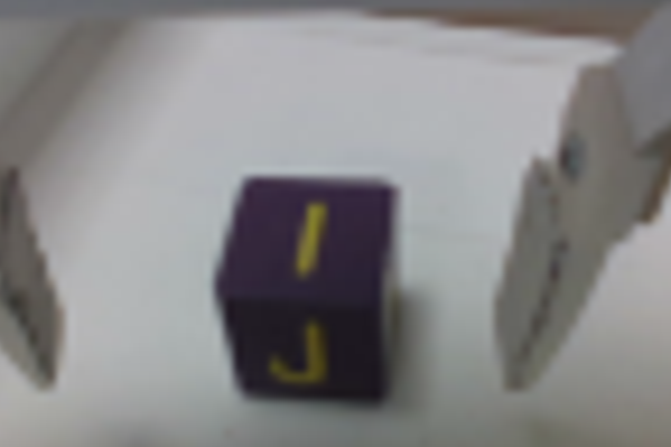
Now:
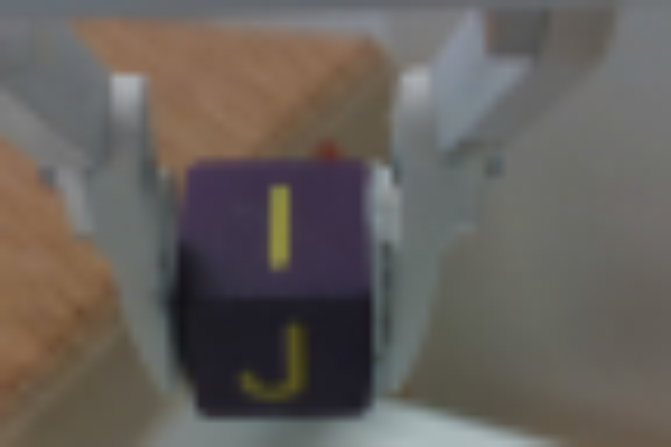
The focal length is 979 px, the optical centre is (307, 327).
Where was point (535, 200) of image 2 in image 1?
out of view
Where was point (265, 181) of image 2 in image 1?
moved
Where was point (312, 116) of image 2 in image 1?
out of view
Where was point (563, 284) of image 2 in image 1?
out of view
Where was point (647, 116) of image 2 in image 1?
out of view
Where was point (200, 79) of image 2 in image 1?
out of view
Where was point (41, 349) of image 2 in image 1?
out of view
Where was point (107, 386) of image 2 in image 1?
out of view
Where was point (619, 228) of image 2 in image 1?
out of view
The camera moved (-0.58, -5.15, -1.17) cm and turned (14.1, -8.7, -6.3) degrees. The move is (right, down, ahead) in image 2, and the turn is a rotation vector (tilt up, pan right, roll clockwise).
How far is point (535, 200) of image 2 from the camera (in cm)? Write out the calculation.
Match in image 1: out of view, so can't triangulate
Depth ≈ 37.6 cm
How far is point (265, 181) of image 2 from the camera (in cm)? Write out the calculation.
Match in image 1: it moved, so can't triangulate
Depth ≈ 18.8 cm
